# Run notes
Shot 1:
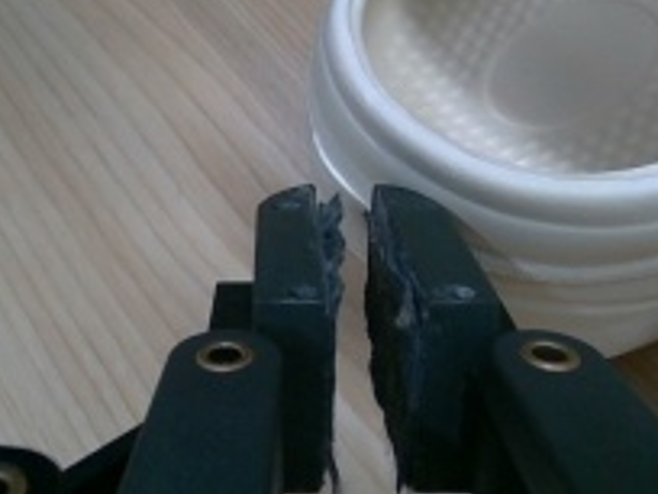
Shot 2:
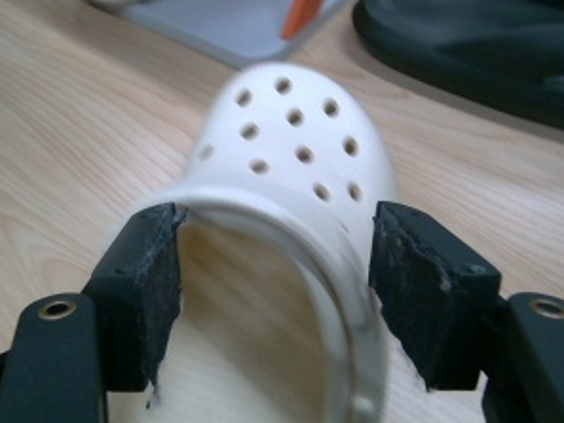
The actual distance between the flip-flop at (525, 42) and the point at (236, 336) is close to 0.219 meters.
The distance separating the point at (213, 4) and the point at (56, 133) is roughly 0.161 meters.
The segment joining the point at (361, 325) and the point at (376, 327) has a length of 0.006 meters.
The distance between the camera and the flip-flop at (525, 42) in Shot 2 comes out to 0.237 meters.
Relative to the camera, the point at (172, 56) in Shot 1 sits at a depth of 0.195 meters.
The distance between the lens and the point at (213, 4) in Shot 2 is 0.324 meters.
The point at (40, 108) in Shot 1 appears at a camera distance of 0.190 meters.
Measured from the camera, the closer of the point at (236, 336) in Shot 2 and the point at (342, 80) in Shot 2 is the point at (236, 336) in Shot 2.
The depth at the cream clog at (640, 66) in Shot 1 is 0.123 meters.
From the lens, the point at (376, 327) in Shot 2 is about 0.111 meters away.
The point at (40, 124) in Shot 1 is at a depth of 0.187 meters.
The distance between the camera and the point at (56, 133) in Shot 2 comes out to 0.261 meters.
